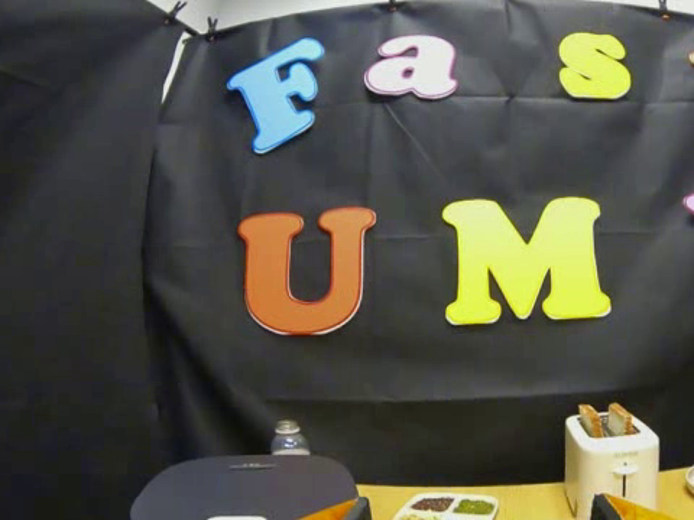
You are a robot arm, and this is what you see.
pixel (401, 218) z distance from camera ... 38.2 in
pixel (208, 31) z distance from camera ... 51.3 in
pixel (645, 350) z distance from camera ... 29.1 in
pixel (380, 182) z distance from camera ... 39.5 in
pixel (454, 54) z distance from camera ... 40.9 in
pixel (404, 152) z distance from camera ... 39.6 in
